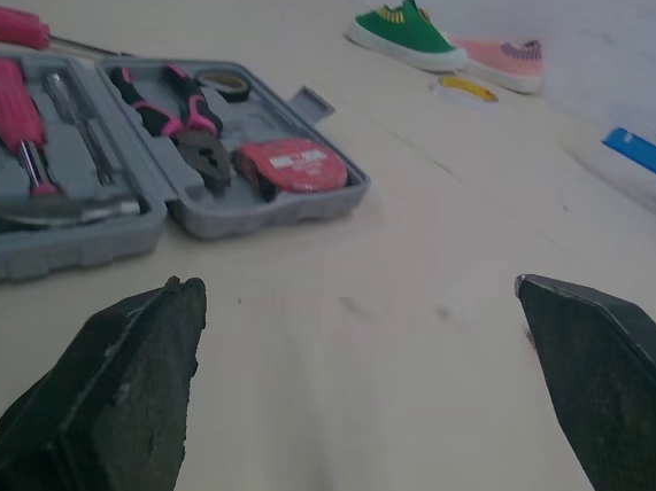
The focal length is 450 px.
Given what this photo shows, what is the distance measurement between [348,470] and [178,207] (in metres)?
0.144

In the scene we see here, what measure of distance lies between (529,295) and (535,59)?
69.2cm

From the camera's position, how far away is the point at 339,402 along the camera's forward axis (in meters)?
0.171

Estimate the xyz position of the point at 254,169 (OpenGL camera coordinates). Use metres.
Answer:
(-0.043, 0.044, -0.264)

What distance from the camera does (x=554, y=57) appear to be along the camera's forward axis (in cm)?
66.3

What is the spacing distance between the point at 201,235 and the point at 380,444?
0.418ft

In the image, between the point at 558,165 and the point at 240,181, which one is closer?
the point at 240,181

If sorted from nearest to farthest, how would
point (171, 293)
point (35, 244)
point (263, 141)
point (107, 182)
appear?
point (171, 293) → point (35, 244) → point (107, 182) → point (263, 141)

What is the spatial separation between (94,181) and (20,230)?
0.047m

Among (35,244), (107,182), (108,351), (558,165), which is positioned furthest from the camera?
(558,165)

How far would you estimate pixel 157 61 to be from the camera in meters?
0.349

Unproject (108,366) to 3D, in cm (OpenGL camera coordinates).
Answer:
(-2.9, -1.6, -6.1)

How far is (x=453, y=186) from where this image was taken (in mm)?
340

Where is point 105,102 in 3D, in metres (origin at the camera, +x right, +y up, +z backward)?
(-0.137, 0.088, -0.278)

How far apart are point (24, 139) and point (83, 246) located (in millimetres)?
90

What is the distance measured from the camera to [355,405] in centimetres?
17.1

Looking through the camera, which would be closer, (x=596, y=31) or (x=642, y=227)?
(x=642, y=227)

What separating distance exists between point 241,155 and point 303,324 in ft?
0.403

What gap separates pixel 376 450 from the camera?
159 millimetres

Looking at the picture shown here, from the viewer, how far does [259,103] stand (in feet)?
1.161

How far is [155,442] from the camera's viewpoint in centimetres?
6.9

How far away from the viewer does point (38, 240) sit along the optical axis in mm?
179
